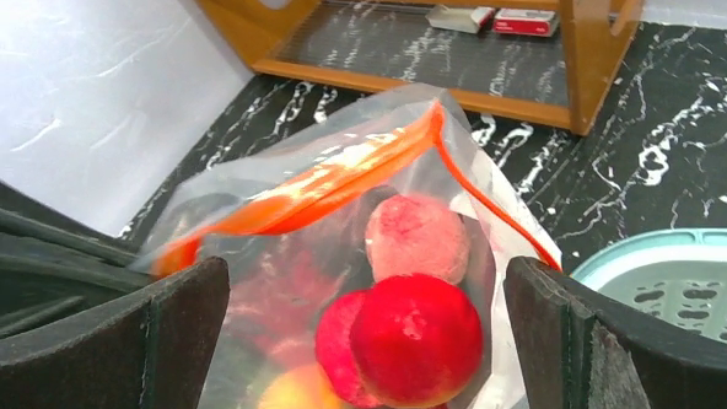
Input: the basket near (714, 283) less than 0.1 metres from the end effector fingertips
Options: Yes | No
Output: No
